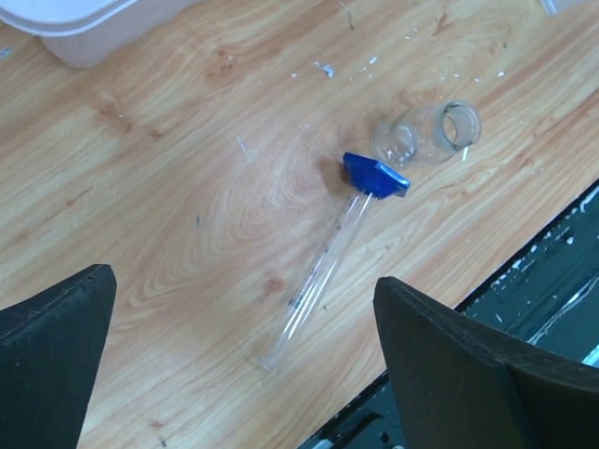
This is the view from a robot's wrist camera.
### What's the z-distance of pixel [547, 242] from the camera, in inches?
17.8 inches.

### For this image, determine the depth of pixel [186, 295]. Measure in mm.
332 millimetres.

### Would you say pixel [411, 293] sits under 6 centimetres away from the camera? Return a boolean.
False

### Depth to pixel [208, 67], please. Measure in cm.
33.7 centimetres.

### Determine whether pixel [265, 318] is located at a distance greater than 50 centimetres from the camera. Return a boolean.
False

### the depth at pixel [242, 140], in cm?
34.7 centimetres.

